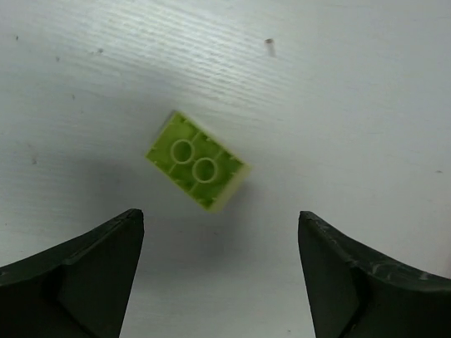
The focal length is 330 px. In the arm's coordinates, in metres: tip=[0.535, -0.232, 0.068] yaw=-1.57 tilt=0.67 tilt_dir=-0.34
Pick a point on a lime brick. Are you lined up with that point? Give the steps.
Lime brick: at (198, 159)
Where the gripper would land, going straight down: (212, 206)
Error right in the image ≈ -0.004 m
Error up in the image ≈ 0.021 m
Image right, in the arm's axes = (cos(yaw), sin(yaw)) = (cos(-1.57), sin(-1.57)) = (0.001, -1.000)
Image up, in the arm's axes = (-sin(yaw), cos(yaw)) = (1.000, 0.001)
Move = error right * image right + error up * image up = -0.004 * (0.001, -1.000) + 0.021 * (1.000, 0.001) = (0.021, 0.004) m
Goal = tip + move = (0.535, -0.232) + (0.021, 0.004) = (0.556, -0.228) m
Distance to move = sqrt(0.021^2 + 0.004^2) = 0.021 m
Lined up (within 0.02 m)? 0.021 >= 0.02, so no
